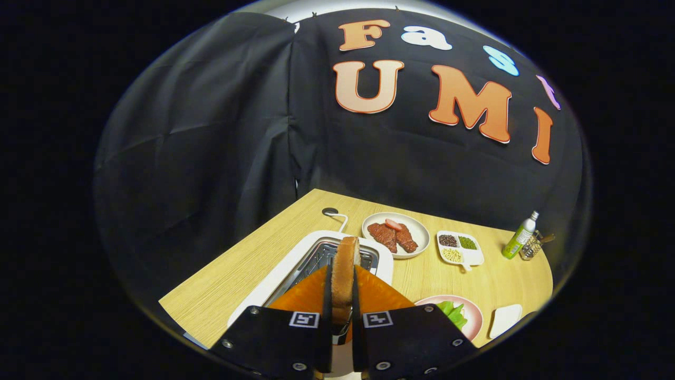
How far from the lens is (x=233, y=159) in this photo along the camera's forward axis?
63.1cm

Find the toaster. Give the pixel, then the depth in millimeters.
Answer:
(295,268), 175 millimeters

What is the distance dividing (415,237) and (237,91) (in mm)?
944

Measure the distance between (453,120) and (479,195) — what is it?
38.1cm

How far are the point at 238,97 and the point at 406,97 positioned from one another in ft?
2.334

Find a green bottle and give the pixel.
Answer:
(519,239)

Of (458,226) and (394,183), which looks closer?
(458,226)

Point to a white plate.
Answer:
(418, 230)

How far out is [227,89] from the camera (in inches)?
17.66

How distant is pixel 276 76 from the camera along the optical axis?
615mm

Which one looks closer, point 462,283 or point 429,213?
point 462,283

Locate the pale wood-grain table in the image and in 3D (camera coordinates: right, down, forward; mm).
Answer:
(232, 279), at (-247, 212, 286)

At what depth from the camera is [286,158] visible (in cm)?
86.8

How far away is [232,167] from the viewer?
63.9 cm

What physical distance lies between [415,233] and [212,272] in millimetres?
590

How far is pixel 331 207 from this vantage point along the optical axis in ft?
2.069

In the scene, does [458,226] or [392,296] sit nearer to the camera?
[392,296]

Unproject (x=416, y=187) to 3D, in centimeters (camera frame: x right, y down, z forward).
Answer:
(33.1, -4.8, 72.0)

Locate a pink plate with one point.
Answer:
[474,317]

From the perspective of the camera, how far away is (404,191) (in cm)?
75.5

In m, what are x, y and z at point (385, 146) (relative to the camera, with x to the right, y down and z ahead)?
(0.189, -0.254, 0.712)

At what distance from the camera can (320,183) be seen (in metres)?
0.999

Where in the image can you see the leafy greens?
(454,312)
